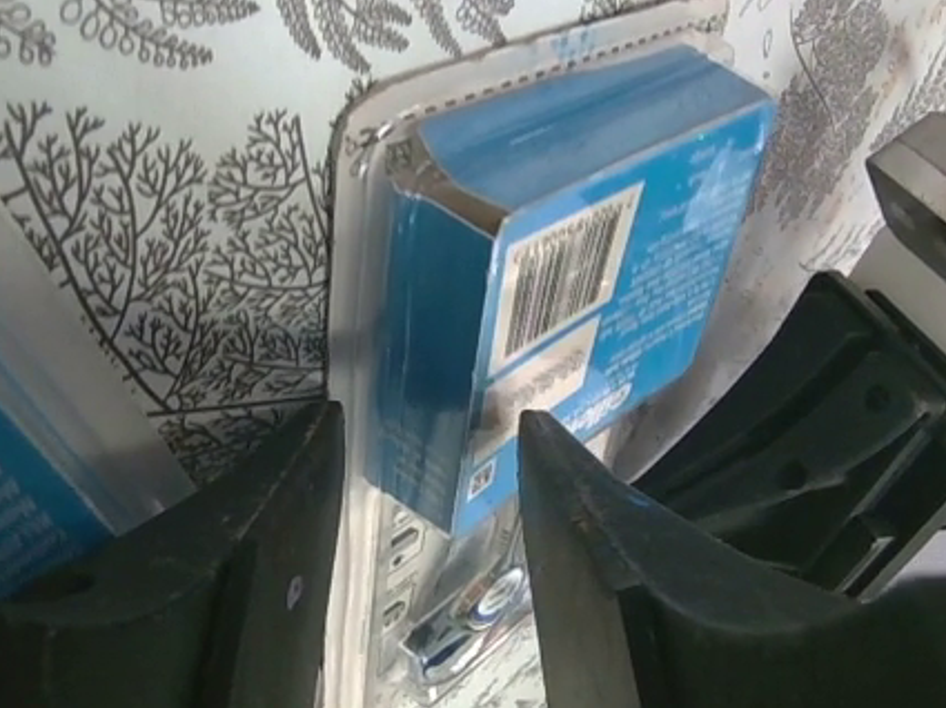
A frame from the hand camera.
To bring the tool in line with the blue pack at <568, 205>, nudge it right.
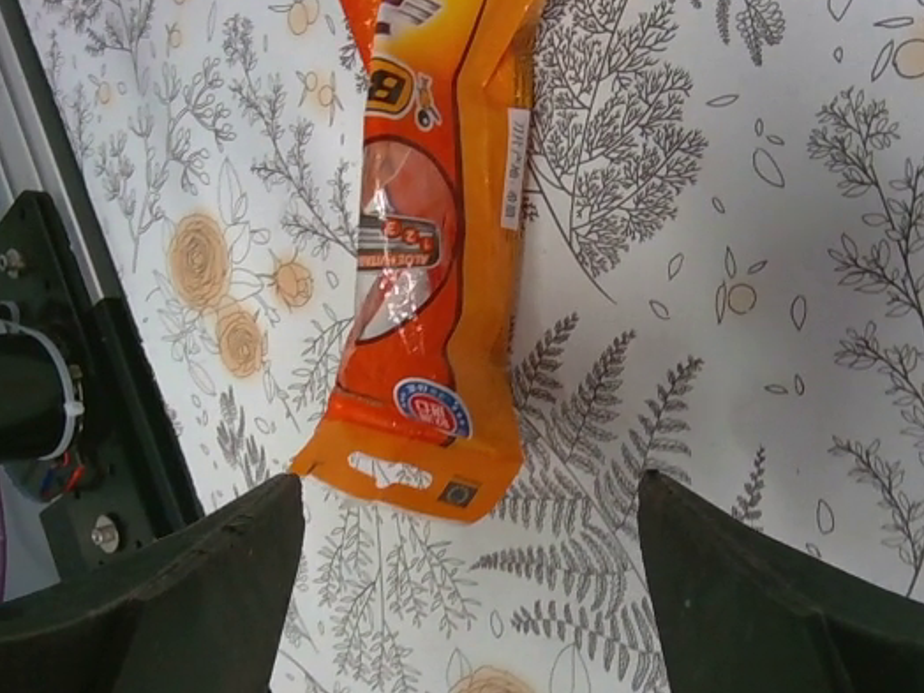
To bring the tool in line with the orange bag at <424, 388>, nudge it left.
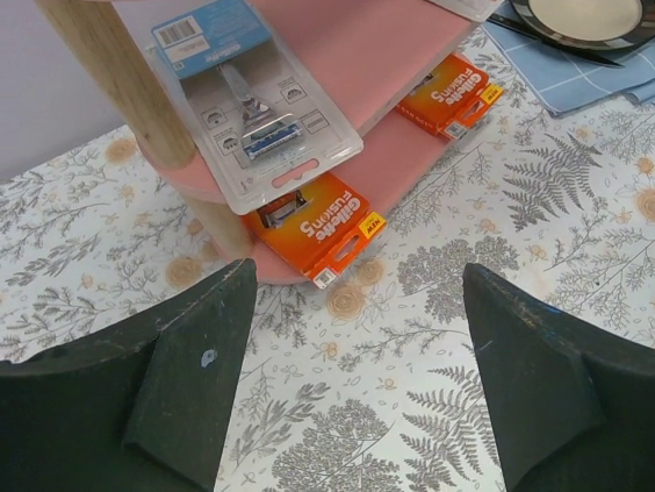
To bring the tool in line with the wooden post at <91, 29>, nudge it left.
